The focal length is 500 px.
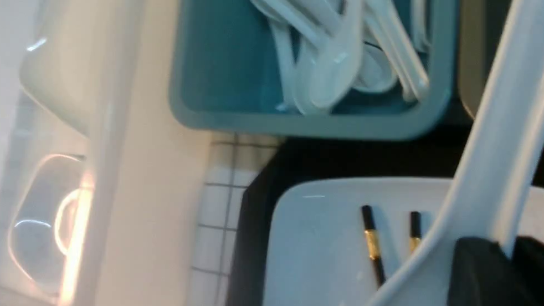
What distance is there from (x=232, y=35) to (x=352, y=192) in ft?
0.587

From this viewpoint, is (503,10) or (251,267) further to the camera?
(251,267)

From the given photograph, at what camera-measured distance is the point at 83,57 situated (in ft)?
1.940

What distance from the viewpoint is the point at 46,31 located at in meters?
0.627

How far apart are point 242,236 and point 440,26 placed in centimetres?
23.1

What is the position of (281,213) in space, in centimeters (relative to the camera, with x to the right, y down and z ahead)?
(0.8, 5.0, 41.6)

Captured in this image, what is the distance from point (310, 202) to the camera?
0.408 meters

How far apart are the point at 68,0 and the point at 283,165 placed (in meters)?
0.365

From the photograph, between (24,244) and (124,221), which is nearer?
(124,221)

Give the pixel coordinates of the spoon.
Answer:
(529, 74)

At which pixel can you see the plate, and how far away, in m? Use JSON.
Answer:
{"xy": [324, 268], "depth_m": 0.396}

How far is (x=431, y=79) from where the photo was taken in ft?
0.982

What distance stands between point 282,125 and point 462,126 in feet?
0.435

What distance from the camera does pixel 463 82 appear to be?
0.288 metres

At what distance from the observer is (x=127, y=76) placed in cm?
38.2

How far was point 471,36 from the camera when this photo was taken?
0.954 ft

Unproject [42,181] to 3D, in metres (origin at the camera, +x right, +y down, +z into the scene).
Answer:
(-0.230, 0.029, 0.531)

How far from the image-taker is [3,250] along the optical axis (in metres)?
0.644

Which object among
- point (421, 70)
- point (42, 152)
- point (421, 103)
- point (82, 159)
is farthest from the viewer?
point (42, 152)
